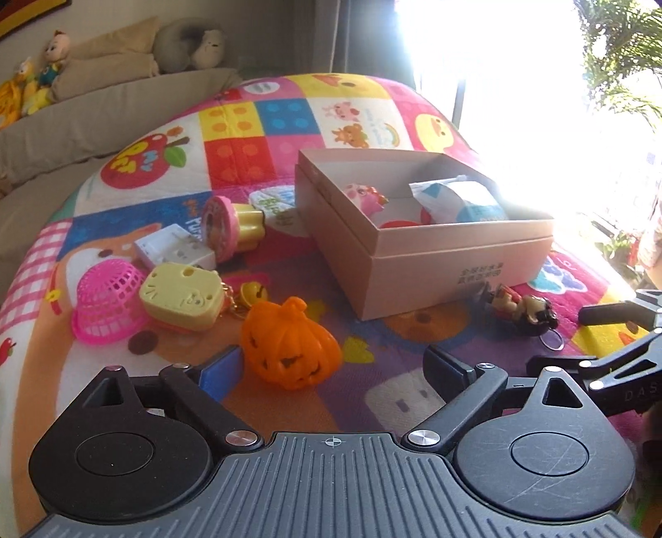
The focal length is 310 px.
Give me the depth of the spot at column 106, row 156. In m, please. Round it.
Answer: It's about 0.86 meters away.
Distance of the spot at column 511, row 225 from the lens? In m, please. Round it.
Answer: Depth: 0.20 meters.
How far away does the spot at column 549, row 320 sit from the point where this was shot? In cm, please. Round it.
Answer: 18 centimeters, roughly.
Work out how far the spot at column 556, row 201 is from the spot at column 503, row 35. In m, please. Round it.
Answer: approx 1.46 meters
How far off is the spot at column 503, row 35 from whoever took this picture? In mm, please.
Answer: 1609 millimeters from the camera.
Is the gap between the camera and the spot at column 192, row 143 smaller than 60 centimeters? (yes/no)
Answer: Yes.
